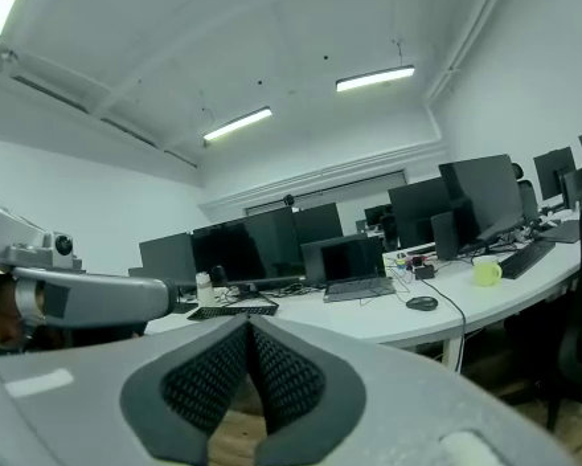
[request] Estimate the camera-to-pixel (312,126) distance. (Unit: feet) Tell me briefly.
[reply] In this image, the depth of pixel (312,126) is roughly 12 feet.
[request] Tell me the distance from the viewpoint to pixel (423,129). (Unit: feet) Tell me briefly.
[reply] The depth of pixel (423,129) is 10 feet.
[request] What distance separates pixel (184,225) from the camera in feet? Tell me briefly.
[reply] The range from the camera to pixel (184,225) is 11 feet.
